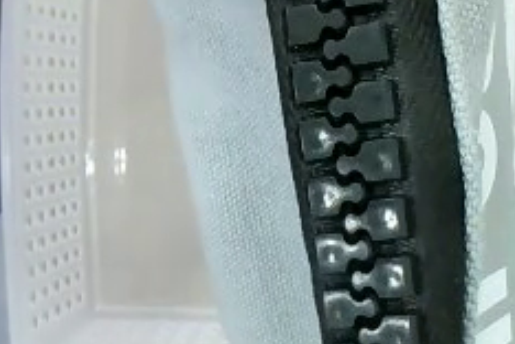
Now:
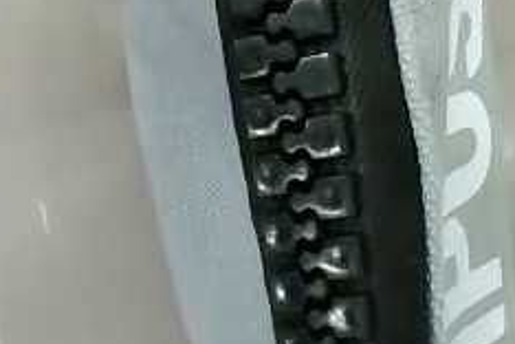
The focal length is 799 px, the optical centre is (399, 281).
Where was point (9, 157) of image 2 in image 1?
out of view
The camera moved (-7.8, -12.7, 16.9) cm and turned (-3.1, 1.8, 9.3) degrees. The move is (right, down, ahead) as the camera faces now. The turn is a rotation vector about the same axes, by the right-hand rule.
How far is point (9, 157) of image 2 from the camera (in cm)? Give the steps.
Match in image 1: out of view, so can't triangulate
Estimated depth ≈ 18.4 cm
